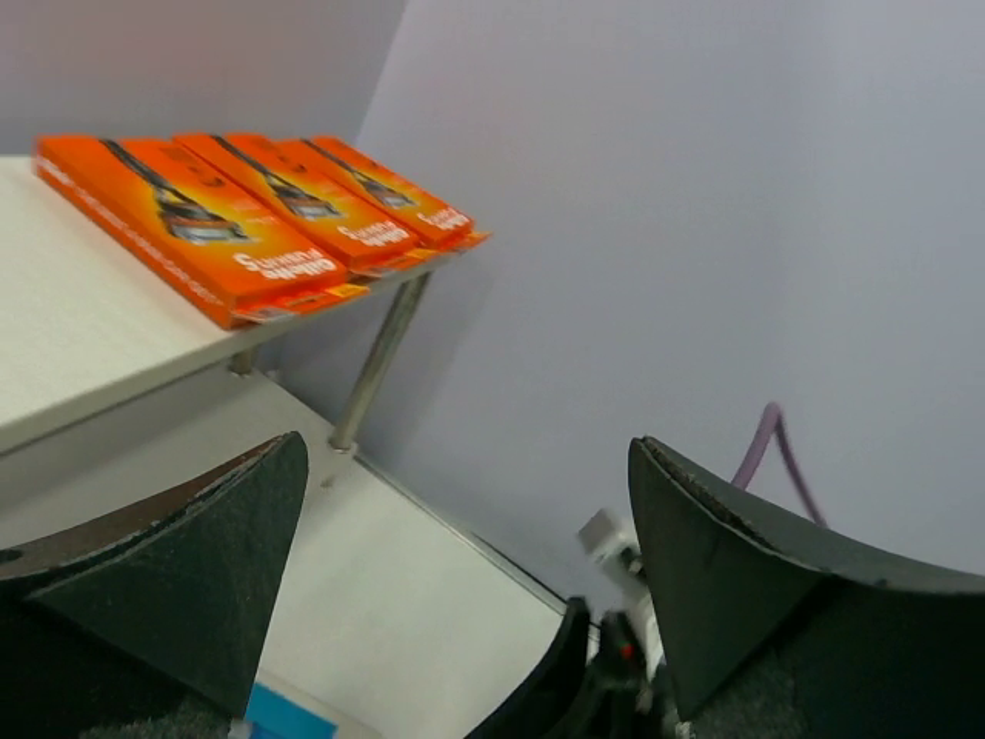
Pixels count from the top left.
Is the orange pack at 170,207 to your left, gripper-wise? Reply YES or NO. YES
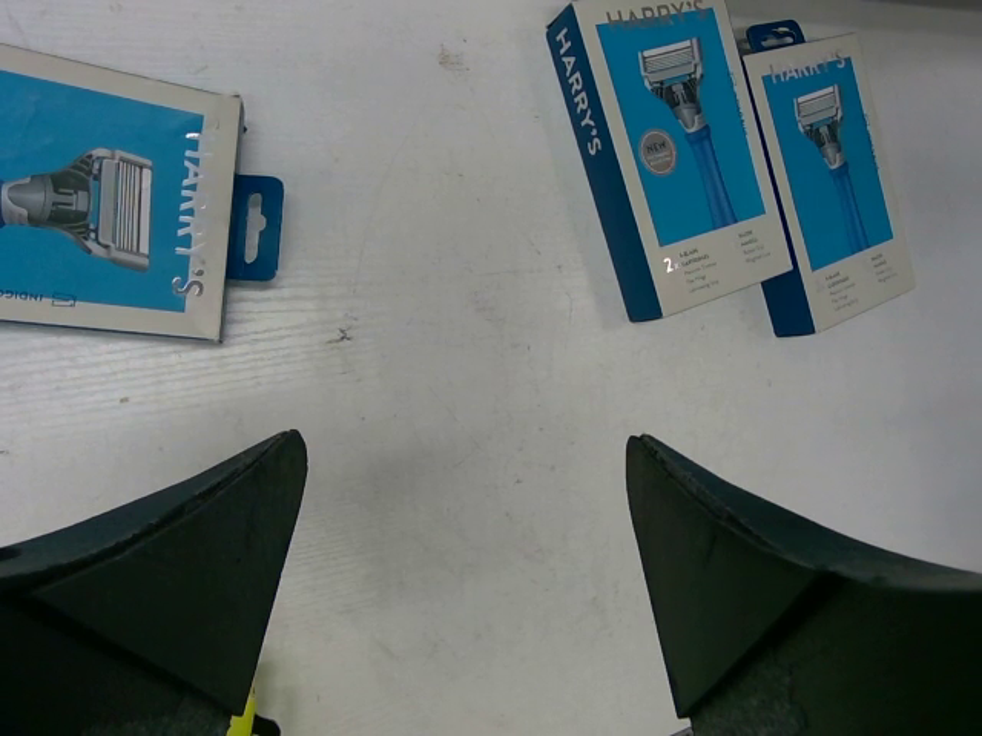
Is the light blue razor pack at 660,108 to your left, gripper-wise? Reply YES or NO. NO
